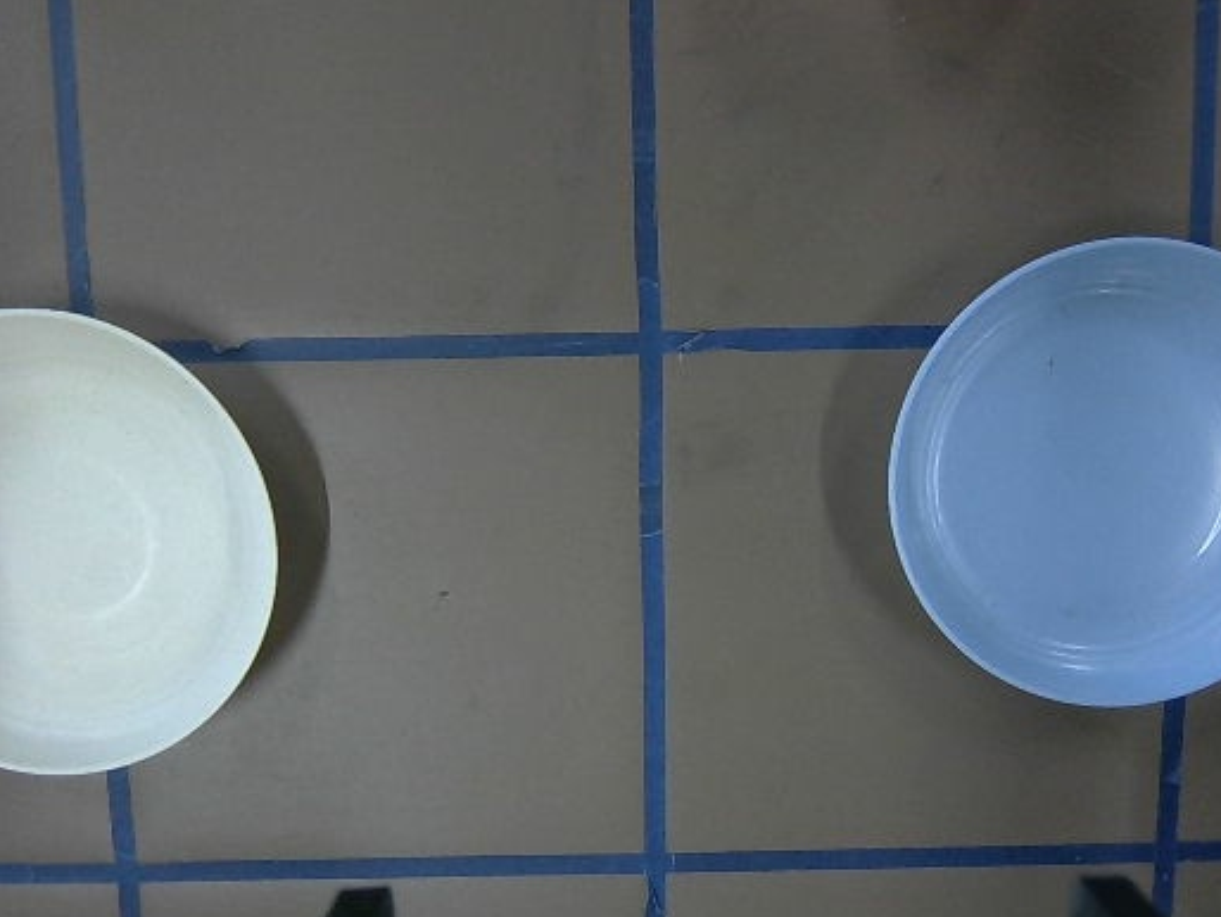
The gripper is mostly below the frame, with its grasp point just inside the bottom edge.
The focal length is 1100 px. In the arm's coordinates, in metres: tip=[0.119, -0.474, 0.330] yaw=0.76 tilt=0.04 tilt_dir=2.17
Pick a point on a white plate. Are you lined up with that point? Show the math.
White plate: at (77, 526)
Spot straight below the gripper: (668, 580)
Gap right in the image ≈ -0.262 m
Gap up in the image ≈ 0.031 m
Image right, in the arm's axes = (cos(yaw), sin(yaw)) = (cos(0.76), sin(0.76)) = (0.725, 0.689)
Image up, in the arm's axes = (-sin(yaw), cos(yaw)) = (-0.689, 0.725)
Move = gap right × image right + gap up × image up = -0.262 × (0.725, 0.689) + 0.031 × (-0.689, 0.725) = (-0.211, -0.158) m
Target = tip + move = (0.119, -0.474) + (-0.211, -0.158) = (-0.092, -0.632) m
Distance to move = √((-0.211)² + (-0.158)²) = 0.264 m
Lined up (within 0.02 m)? 0.264 ≥ 0.02, so no
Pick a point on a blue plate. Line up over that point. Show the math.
Blue plate: at (1122, 471)
Spot straight below the gripper: (668, 580)
Gap right in the image ≈ 0.201 m
Gap up in the image ≈ 0.045 m
Image right, in the arm's axes = (cos(yaw), sin(yaw)) = (cos(0.76), sin(0.76)) = (0.725, 0.689)
Image up, in the arm's axes = (-sin(yaw), cos(yaw)) = (-0.689, 0.725)
Move = gap right × image right + gap up × image up = 0.201 × (0.725, 0.689) + 0.045 × (-0.689, 0.725) = (0.115, 0.171) m
Target = tip + move = (0.119, -0.474) + (0.115, 0.171) = (0.234, -0.303) m
Distance to move = √(0.115² + 0.171²) = 0.206 m
Lined up before moving (within 0.02 m)? 0.206 ≥ 0.02, so no
